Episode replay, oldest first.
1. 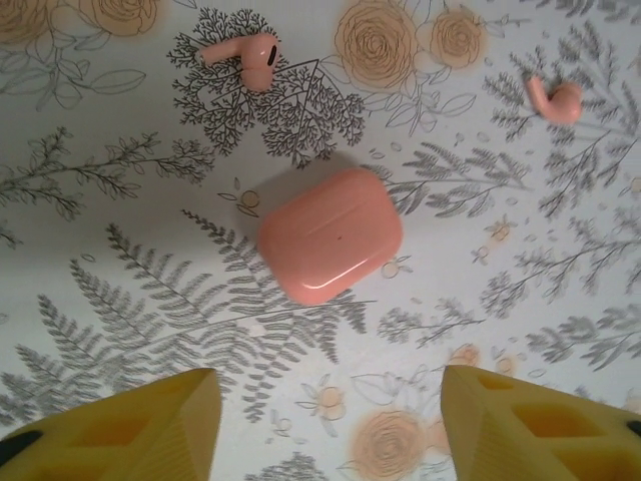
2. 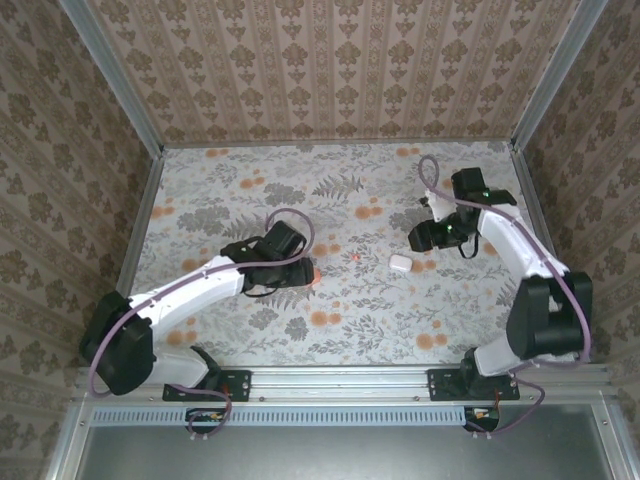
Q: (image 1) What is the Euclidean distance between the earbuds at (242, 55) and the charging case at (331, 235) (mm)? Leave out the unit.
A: 80
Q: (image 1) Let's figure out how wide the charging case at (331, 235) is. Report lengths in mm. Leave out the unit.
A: 58
